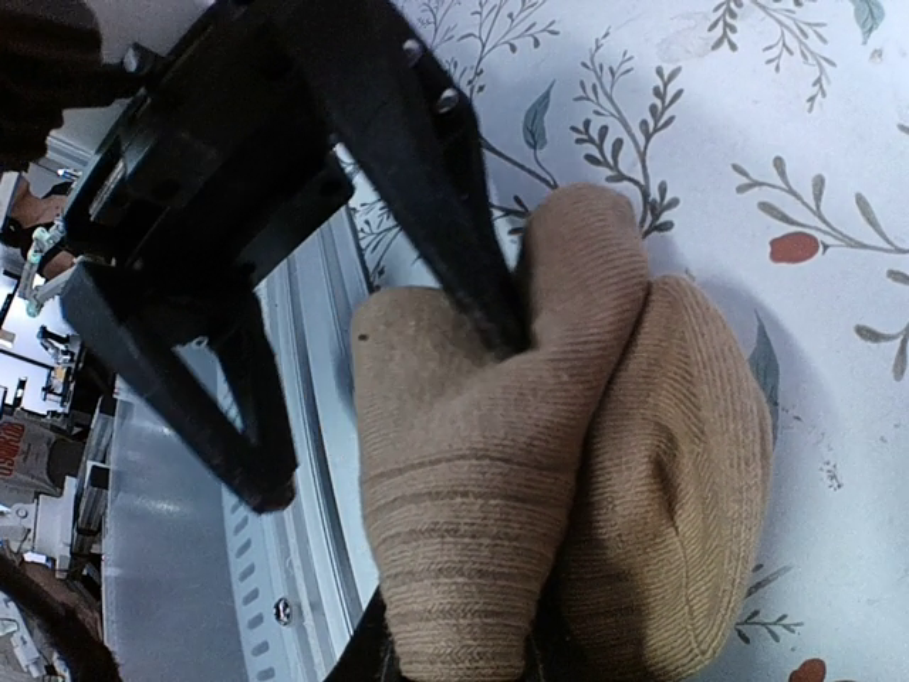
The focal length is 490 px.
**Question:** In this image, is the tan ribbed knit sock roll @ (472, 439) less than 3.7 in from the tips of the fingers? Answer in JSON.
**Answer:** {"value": true}

